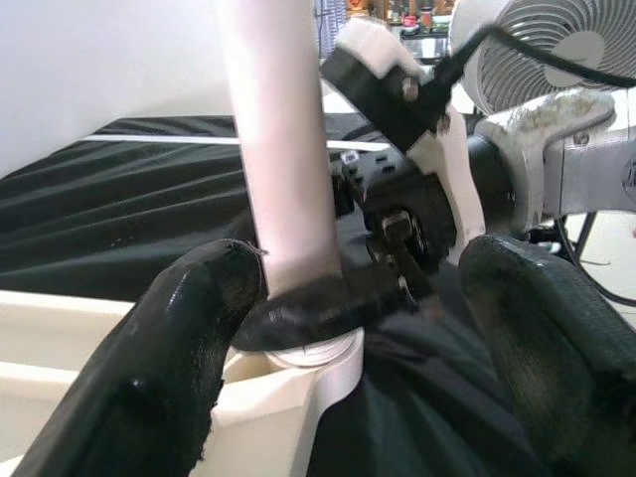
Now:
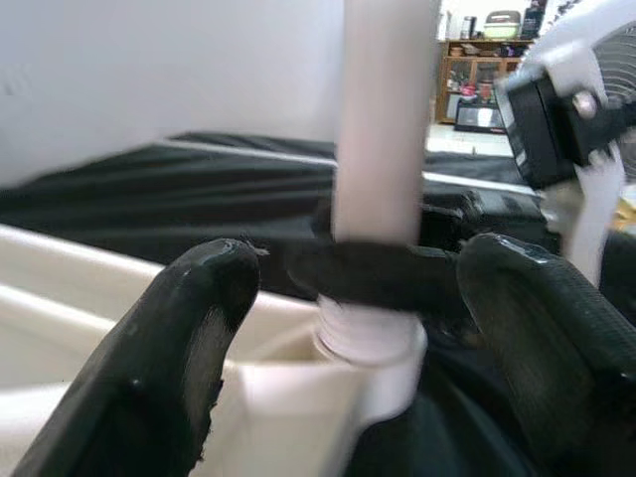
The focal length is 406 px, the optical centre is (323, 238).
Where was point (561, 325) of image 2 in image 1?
on the gripper
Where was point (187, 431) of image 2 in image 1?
on the gripper
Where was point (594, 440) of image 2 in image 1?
on the gripper
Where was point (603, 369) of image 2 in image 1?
on the gripper
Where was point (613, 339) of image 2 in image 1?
on the gripper
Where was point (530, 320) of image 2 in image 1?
on the gripper
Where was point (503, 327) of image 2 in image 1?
on the gripper
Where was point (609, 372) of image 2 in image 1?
on the gripper
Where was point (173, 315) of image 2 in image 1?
on the gripper
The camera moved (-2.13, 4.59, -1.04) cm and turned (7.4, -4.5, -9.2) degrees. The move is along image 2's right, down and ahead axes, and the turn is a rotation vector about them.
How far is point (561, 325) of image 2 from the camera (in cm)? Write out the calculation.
Match in image 1: it moves with the camera, so can't triangulate
Depth ≈ 6.4 cm
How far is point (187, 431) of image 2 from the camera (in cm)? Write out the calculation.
Match in image 1: it moves with the camera, so can't triangulate
Depth ≈ 6.3 cm
